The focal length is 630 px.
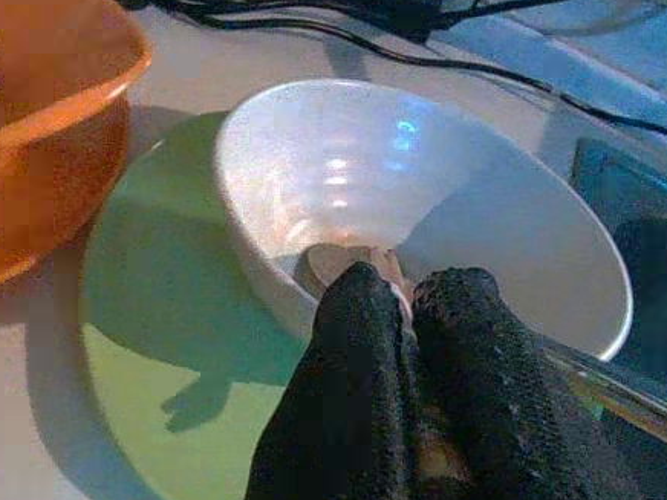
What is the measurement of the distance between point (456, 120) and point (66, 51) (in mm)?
173

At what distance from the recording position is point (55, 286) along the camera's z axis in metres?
0.225

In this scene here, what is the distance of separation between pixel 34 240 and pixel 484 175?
0.605 ft

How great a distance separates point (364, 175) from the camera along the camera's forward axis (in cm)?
27.2

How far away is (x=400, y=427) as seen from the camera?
0.201ft

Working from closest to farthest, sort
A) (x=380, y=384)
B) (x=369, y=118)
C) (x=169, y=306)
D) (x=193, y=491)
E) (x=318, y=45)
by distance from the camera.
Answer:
(x=380, y=384) < (x=193, y=491) < (x=169, y=306) < (x=369, y=118) < (x=318, y=45)

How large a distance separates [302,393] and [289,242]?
18.8 centimetres

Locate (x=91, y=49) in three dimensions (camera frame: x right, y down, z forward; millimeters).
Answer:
(-102, -85, 262)

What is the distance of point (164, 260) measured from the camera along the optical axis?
23.4 cm

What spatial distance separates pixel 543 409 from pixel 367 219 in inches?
8.46

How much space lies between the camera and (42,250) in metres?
0.222

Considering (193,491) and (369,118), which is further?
(369,118)

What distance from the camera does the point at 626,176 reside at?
45.5 centimetres

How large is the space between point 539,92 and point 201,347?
1.298ft

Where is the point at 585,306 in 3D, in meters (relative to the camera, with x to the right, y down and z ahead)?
(0.091, 0.021, 0.221)

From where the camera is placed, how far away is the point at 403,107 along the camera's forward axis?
0.269 m

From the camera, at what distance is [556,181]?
261mm

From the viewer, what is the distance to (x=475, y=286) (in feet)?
0.283

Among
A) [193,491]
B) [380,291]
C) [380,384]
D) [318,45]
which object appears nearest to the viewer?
[380,384]

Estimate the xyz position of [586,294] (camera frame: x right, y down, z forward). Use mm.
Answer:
(94, 16, 226)

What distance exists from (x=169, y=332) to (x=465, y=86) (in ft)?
1.116

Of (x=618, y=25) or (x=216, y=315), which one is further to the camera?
(x=618, y=25)

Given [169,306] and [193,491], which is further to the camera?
[169,306]
